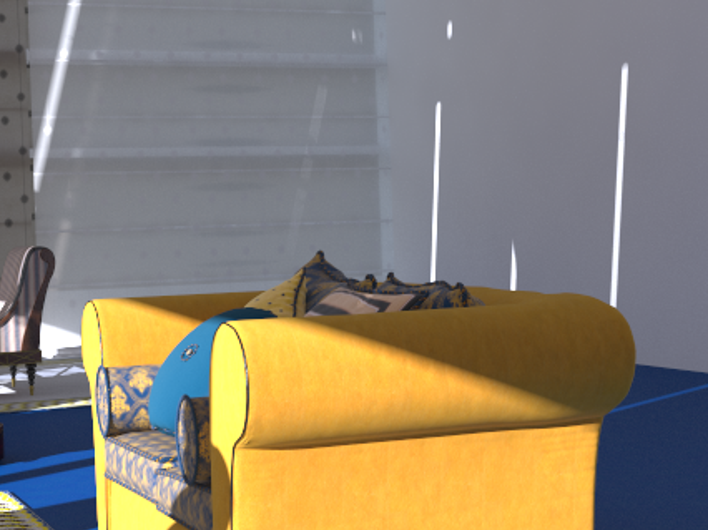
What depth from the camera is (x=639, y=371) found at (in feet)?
32.9

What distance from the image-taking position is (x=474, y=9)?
12550 millimetres

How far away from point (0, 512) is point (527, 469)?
269cm

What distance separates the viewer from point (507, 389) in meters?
3.39

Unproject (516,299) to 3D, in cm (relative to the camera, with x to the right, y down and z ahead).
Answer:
(42, 9, 381)

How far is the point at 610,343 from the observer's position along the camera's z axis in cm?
350

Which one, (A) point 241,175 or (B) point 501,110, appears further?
(A) point 241,175

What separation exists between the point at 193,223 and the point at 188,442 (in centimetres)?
1004

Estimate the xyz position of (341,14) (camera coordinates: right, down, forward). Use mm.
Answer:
(-120, -2400, 14046)

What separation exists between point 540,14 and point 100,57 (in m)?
4.06

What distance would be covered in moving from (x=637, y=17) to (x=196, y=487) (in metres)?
7.52

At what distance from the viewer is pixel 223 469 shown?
3329 mm

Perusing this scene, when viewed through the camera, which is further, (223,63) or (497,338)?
(223,63)

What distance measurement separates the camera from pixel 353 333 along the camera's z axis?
10.8ft

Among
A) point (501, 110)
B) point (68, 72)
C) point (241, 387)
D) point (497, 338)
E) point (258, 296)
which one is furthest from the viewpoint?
point (68, 72)

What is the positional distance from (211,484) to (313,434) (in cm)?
30

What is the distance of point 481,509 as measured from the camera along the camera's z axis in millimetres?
3539

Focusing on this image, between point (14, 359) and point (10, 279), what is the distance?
0.62 m

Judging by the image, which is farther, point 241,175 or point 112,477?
point 241,175

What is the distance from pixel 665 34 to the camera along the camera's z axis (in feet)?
32.9

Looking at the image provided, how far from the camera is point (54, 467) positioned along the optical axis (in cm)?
669

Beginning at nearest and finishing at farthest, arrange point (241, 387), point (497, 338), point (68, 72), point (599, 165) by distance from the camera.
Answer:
1. point (241, 387)
2. point (497, 338)
3. point (599, 165)
4. point (68, 72)

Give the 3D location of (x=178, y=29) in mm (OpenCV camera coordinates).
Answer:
(-1600, -2153, 13414)
